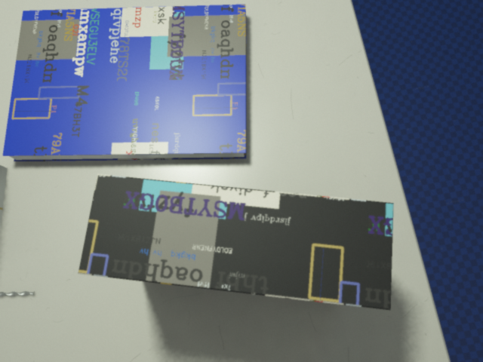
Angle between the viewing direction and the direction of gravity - 14 deg
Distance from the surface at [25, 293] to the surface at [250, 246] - 245 millimetres
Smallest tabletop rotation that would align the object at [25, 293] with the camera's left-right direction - 2 deg
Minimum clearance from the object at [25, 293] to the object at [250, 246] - 97 millimetres
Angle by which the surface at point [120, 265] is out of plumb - 90 deg
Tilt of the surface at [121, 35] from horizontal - 0 deg
